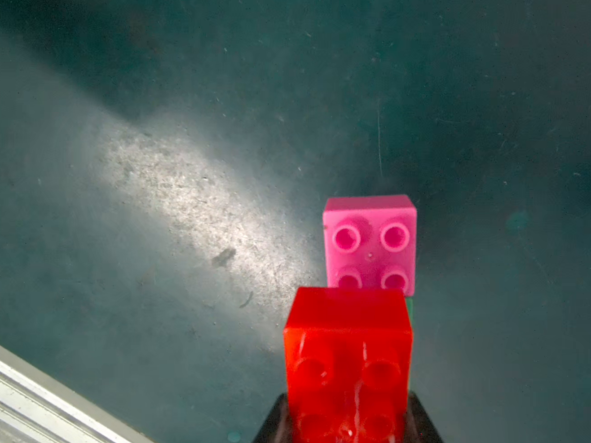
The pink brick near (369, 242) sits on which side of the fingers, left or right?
Right.
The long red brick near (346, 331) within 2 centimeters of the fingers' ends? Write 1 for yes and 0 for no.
0
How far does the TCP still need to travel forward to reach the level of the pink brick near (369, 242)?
Approx. 3.5 centimeters.
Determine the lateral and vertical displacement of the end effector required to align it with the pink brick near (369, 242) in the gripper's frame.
1.2 centimeters right, 3.9 centimeters up.
